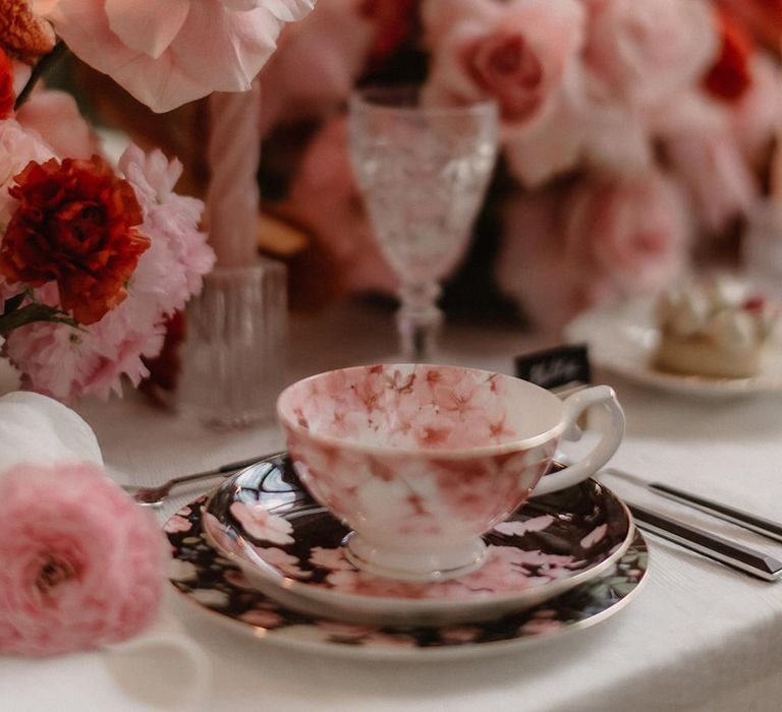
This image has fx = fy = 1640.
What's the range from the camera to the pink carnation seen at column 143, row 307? 686 mm, roughly.
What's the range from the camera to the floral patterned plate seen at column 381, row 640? 572 mm, roughly.
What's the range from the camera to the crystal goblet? 902 mm, roughly.
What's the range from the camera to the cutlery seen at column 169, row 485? 722 mm, roughly.
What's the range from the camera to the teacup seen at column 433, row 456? 592 mm, roughly.
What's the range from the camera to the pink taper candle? 823 mm, roughly.
